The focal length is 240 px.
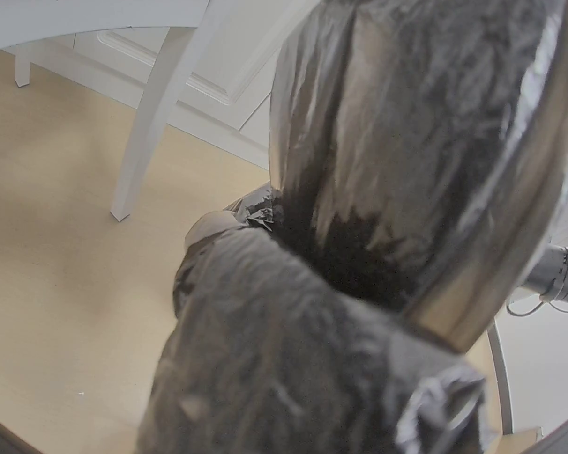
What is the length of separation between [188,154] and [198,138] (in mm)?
62

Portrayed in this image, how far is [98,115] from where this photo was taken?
390mm

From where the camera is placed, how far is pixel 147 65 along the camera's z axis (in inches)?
14.14

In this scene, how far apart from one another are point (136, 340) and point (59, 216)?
8.93 inches

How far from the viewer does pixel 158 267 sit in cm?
38.4

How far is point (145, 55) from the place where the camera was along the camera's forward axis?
1.117ft

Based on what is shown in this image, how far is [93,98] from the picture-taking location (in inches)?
15.26

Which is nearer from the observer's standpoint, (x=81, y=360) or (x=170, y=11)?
(x=170, y=11)

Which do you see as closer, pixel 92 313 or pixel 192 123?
pixel 92 313

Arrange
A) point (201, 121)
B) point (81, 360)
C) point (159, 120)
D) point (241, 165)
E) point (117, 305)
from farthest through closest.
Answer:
1. point (241, 165)
2. point (201, 121)
3. point (117, 305)
4. point (81, 360)
5. point (159, 120)

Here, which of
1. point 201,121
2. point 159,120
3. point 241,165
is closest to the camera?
point 159,120

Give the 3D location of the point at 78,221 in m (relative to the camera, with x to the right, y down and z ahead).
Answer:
(-0.326, 0.001, 0.316)

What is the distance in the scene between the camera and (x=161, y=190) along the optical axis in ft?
1.45

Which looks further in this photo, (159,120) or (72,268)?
(72,268)

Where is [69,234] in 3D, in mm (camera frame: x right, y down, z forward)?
(-331, 22, 300)

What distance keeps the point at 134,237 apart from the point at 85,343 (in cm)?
18.5

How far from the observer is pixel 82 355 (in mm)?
257

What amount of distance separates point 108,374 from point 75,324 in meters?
0.08

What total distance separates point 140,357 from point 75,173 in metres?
0.32

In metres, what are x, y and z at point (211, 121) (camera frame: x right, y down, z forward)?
(-0.165, -0.236, 0.502)

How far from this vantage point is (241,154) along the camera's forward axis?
1.975 ft

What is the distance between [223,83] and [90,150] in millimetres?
288

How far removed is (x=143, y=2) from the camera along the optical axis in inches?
3.07
